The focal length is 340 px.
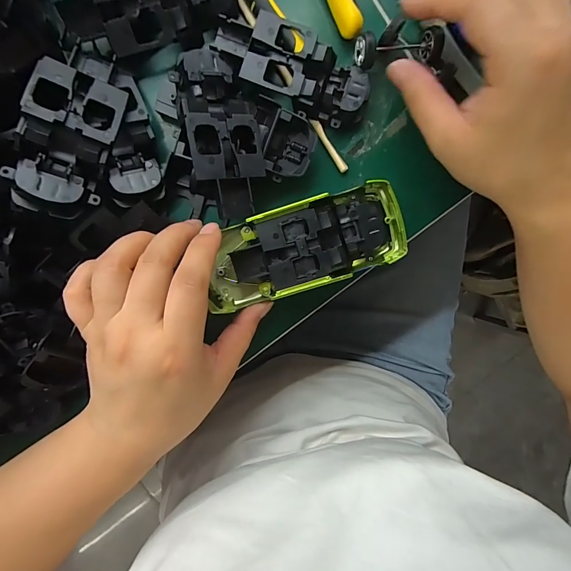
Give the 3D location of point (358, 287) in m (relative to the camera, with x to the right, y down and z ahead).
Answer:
(0.092, 0.002, 0.429)

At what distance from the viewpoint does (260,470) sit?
0.251m

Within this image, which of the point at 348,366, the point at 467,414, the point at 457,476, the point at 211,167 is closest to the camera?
the point at 211,167

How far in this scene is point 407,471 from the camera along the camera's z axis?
22.5 centimetres

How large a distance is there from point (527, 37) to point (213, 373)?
22.6 centimetres

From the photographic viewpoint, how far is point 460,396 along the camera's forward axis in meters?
1.012

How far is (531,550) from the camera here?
0.177 m

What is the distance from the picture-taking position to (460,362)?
3.298 feet

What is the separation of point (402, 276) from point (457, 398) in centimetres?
78.1

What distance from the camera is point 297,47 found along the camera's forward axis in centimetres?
20.9

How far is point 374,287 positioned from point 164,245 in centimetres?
30.4

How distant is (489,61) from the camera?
161 mm

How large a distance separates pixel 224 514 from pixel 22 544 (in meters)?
0.115

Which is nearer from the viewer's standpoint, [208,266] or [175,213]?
[208,266]

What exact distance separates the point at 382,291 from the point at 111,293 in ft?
1.090

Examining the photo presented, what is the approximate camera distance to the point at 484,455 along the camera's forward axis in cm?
104.5

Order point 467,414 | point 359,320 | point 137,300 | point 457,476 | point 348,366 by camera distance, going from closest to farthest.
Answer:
point 137,300 → point 457,476 → point 348,366 → point 359,320 → point 467,414

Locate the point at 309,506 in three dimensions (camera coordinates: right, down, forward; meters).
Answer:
(0.015, 0.139, 0.214)

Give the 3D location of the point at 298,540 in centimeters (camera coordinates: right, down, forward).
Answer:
(0.8, 14.8, 19.8)

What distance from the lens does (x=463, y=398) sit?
3.306 feet

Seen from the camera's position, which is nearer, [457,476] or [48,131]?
[48,131]

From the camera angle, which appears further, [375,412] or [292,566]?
[375,412]

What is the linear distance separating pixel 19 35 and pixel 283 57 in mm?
143
